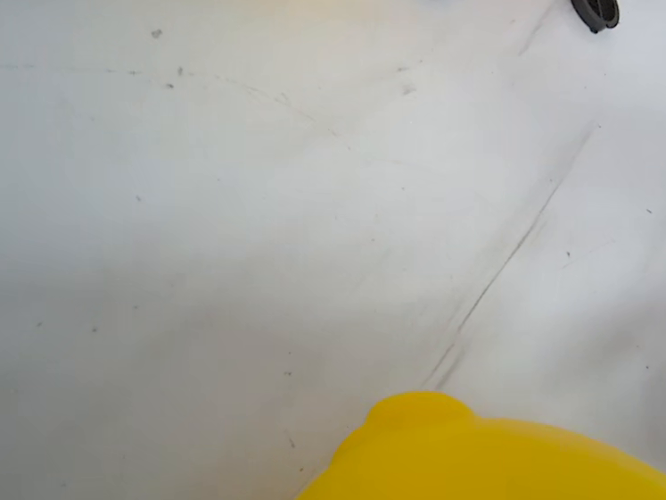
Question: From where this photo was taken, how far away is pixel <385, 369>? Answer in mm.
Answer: Roughly 176 mm.

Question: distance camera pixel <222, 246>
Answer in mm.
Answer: It's 164 mm away.

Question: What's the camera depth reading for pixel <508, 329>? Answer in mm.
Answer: I'd estimate 202 mm.

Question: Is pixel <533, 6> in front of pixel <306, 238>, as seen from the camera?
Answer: No

